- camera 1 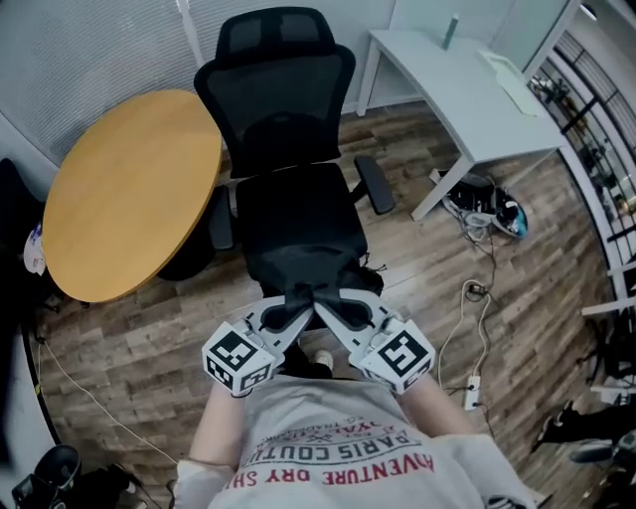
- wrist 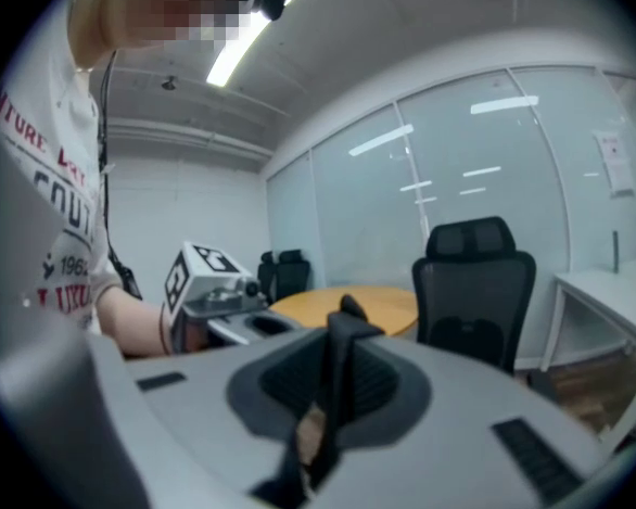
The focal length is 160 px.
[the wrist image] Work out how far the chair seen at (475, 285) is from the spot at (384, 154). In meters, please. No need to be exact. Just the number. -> 1.2
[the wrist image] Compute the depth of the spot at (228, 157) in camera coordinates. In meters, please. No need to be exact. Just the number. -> 2.3
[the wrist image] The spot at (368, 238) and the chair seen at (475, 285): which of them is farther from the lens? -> spot at (368, 238)
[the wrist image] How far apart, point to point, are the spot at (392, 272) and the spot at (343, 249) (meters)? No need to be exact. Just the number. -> 0.5
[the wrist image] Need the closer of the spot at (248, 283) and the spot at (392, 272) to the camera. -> spot at (248, 283)
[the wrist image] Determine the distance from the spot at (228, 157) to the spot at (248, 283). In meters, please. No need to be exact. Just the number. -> 3.0
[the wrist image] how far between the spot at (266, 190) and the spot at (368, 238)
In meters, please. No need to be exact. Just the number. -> 1.9
